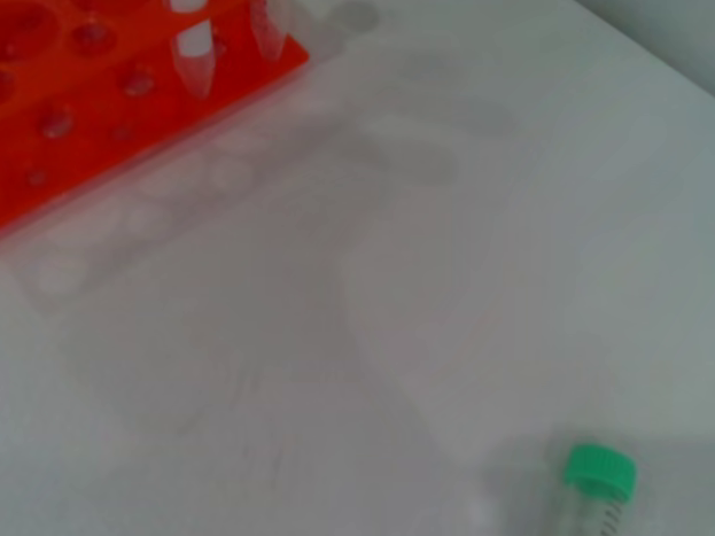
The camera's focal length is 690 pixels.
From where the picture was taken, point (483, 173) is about 31.2 centimetres away.
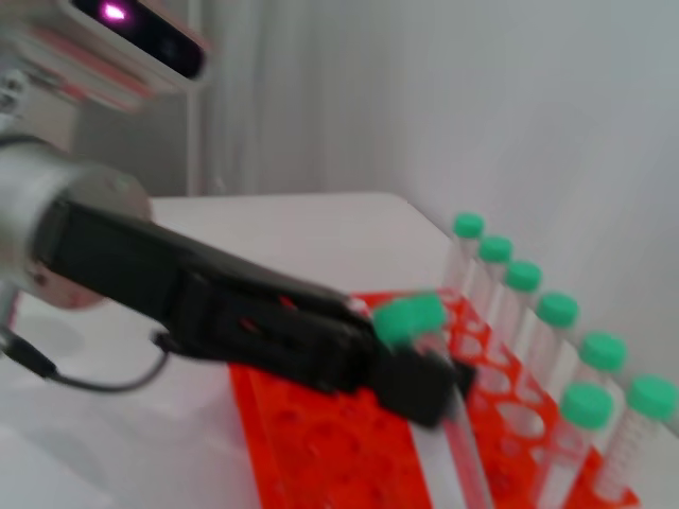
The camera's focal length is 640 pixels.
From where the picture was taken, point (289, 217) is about 68.0 centimetres away.
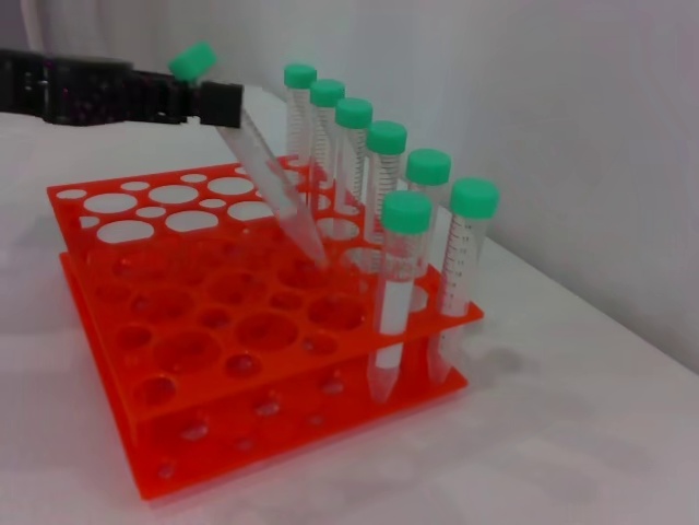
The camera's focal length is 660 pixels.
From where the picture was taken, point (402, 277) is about 29.2 centimetres away.
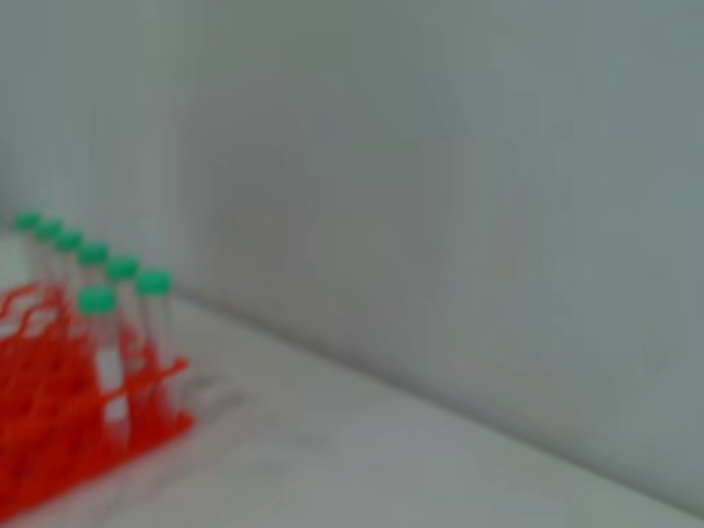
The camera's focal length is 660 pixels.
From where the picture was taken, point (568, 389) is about 45.0 centimetres away.
